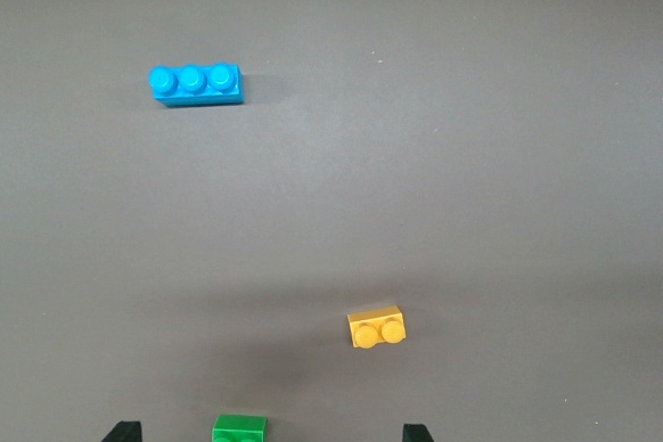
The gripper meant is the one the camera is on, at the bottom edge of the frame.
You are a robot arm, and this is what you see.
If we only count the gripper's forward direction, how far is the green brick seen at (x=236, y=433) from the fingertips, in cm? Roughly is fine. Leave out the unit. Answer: 36
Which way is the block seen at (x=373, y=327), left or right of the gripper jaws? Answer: right
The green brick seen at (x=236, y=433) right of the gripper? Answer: No.
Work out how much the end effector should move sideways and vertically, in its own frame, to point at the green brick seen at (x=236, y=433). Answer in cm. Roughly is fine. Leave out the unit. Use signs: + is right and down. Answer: -7, 17
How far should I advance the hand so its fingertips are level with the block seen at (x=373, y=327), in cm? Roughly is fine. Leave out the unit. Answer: 34
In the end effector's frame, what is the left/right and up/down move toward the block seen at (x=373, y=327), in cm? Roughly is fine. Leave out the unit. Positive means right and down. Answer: 9, 4
